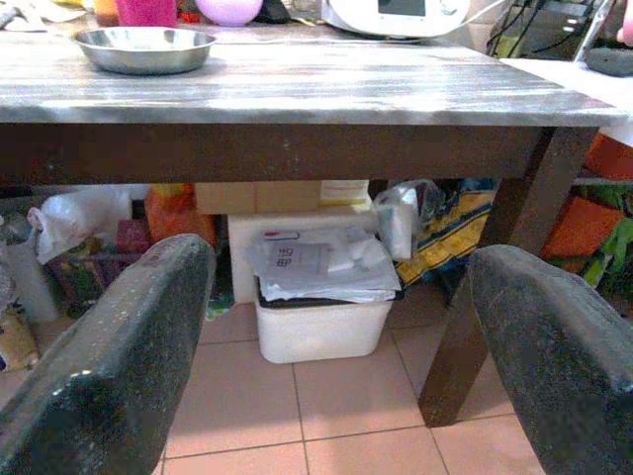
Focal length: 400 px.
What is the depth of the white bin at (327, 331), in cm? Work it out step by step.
True span ≈ 28.6 cm
Edges: (258, 331), (381, 332)
Span in pixels = √((381 - 258)² + (332 - 331)²) = 123 px
Distance = focal length · true span / span in pixels = 400 · 28.6 / 123 = 93.0 cm
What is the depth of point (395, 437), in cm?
84.0
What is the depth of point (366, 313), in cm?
88.1
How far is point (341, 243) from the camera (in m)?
0.923
